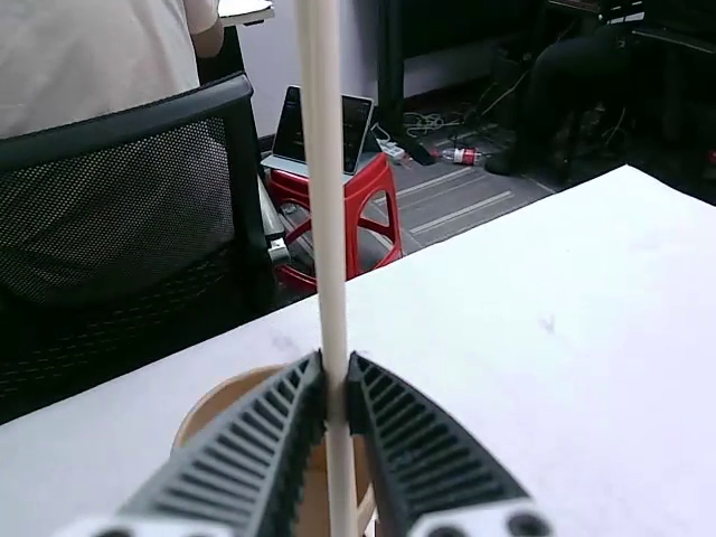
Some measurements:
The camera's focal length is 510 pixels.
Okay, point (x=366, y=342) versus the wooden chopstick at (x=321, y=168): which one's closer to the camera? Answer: The wooden chopstick at (x=321, y=168)
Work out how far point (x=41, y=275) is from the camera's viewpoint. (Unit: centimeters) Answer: 55 centimeters
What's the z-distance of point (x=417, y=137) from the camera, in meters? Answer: 2.07 meters
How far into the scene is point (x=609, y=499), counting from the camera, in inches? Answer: 13 inches
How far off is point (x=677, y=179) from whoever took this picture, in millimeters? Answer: 1624 millimeters
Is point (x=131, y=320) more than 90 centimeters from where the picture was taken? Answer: No
